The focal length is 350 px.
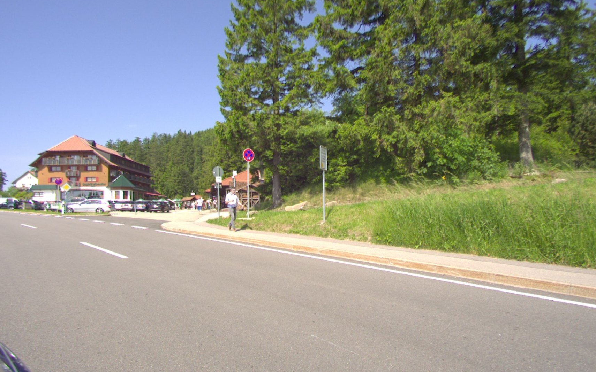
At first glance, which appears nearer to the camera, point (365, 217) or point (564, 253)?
point (564, 253)

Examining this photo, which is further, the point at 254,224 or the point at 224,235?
the point at 254,224

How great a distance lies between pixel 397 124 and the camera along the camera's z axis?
17.4m

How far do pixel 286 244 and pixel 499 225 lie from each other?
5375mm

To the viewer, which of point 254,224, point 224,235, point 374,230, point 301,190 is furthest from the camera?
point 301,190

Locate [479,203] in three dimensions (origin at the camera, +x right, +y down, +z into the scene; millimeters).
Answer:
(4848, 465, 9516)

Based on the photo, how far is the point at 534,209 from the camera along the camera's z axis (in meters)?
8.38

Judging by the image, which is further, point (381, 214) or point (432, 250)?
point (381, 214)

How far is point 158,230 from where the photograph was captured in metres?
15.5

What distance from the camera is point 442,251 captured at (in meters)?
8.89

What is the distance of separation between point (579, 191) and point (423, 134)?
8.57m

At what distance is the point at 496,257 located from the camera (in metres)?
8.12

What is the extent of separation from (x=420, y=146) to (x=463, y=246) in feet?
28.5

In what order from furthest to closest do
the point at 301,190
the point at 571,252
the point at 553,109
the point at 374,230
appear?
1. the point at 553,109
2. the point at 301,190
3. the point at 374,230
4. the point at 571,252

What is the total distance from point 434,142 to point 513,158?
23.3 ft

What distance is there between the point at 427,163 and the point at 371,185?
341cm

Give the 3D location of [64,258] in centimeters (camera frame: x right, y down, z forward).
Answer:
(-577, 174, 838)

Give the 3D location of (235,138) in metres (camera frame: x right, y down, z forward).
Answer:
(-3.72, -2.74, 20.44)

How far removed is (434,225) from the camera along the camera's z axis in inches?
374

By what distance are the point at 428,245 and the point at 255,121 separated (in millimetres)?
15175

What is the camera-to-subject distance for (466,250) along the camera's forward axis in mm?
8712

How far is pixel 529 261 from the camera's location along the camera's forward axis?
763 centimetres

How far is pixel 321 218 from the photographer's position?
1308cm
